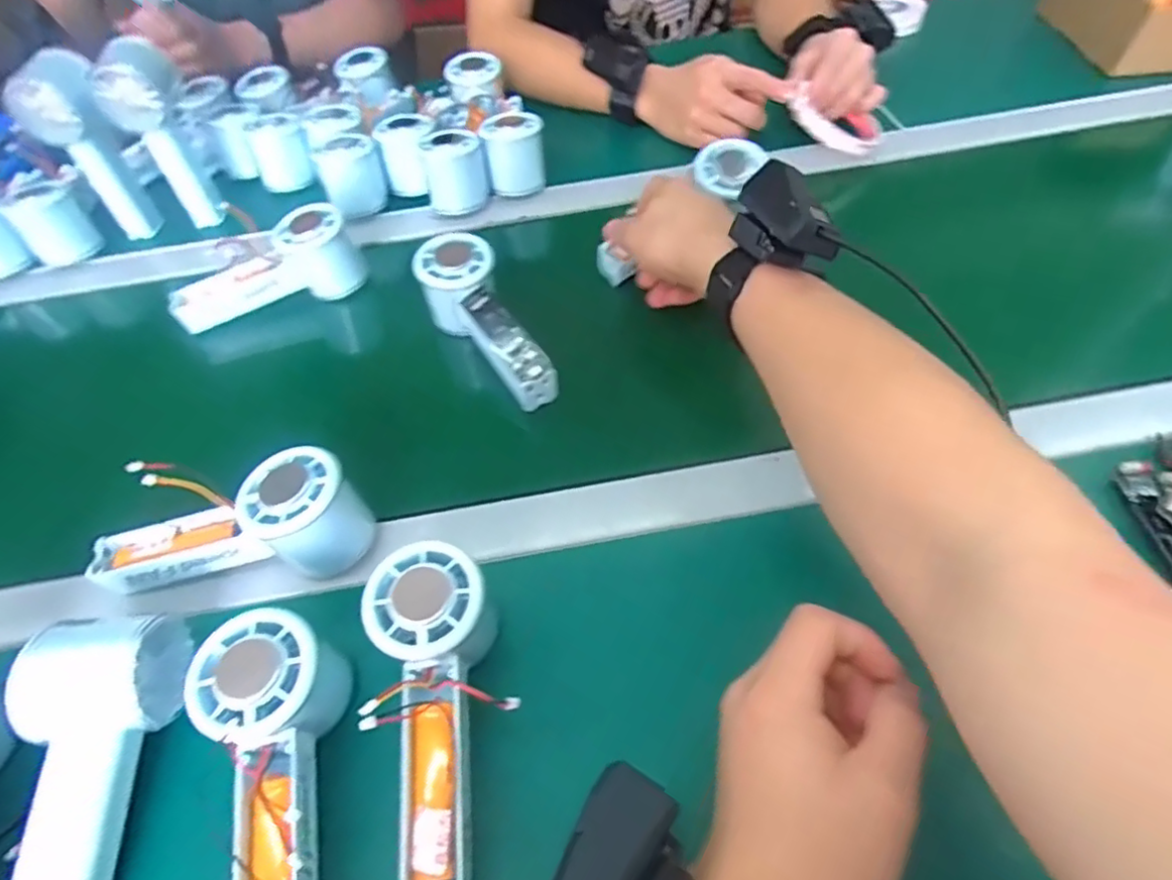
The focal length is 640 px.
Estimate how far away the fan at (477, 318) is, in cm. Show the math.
Opposite edges: (436, 236), (529, 412)
Real span ≈ 14.5 cm
Span in pixels = sqrt((529 - 436)^2 + (412 - 236)^2) = 199 px
Depth = focal length * real span / span in pixels = 640 * 14.5 / 199 = 46.6 cm
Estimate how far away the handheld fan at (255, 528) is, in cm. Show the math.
Opposite edges: (92, 545), (376, 524)
Real span ≈ 16.3 cm
Span in pixels = sqrt((376 - 92)^2 + (545 - 524)^2) = 285 px
Depth = focal length * real span / span in pixels = 640 * 16.3 / 285 = 36.6 cm
